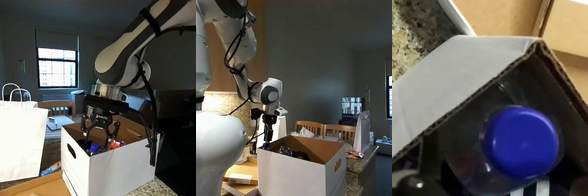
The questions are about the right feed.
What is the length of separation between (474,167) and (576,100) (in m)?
0.06

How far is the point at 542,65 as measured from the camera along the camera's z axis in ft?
0.62

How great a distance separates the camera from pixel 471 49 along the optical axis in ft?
0.89

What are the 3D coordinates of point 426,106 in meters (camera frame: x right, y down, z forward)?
(-0.035, 0.004, 0.215)

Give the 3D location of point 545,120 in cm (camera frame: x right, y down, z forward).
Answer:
(2.2, 0.9, 16.5)

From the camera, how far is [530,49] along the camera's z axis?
0.602 ft

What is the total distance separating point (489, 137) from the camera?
0.539 ft

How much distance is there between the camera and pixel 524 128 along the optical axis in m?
0.16

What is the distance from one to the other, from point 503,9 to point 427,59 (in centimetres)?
10.8

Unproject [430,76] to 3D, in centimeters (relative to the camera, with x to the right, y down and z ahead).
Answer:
(-4.4, -1.6, 28.7)

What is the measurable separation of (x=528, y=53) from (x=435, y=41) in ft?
0.84

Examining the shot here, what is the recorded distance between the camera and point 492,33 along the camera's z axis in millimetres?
438

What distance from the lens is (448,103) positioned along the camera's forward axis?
19.0 centimetres

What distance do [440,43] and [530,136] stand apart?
0.28 metres

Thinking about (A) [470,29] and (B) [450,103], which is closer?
(B) [450,103]

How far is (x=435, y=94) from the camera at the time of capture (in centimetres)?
22.3

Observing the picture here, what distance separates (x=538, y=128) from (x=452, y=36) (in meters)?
0.28

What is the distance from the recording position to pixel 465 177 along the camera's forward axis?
21.3 cm
